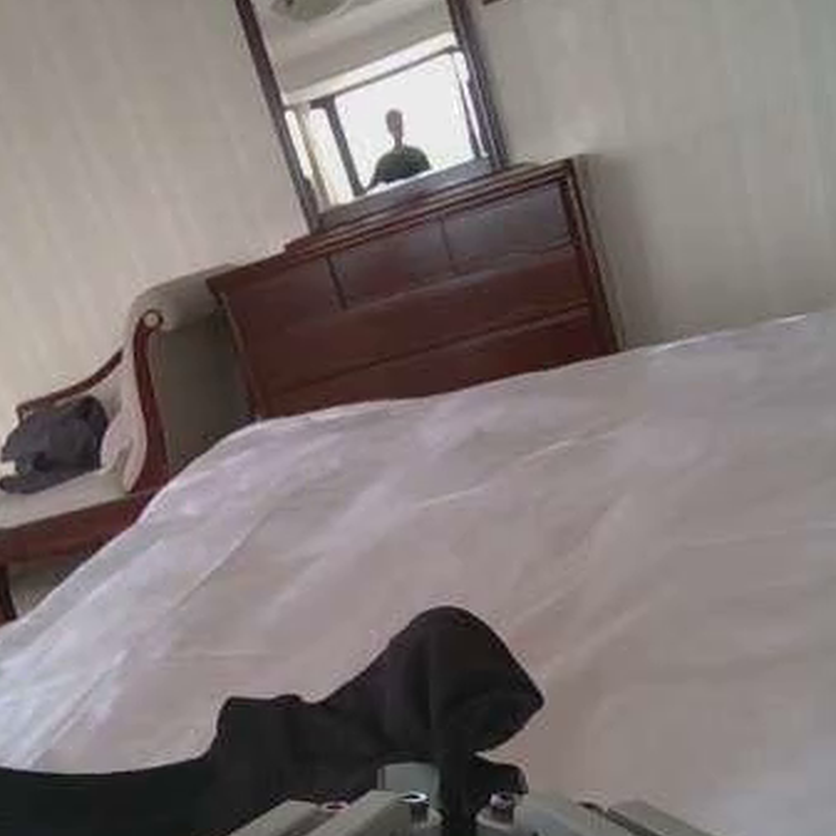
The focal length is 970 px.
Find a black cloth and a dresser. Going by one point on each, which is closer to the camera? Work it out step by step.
Black cloth: at (53, 445), depth ~ 331.7 cm
Dresser: at (462, 289), depth ~ 286.0 cm
Compare the depths: 286.0 < 331.7
Closer: dresser
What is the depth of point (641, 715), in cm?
50.9
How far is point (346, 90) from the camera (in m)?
3.127
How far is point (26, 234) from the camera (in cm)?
362.4
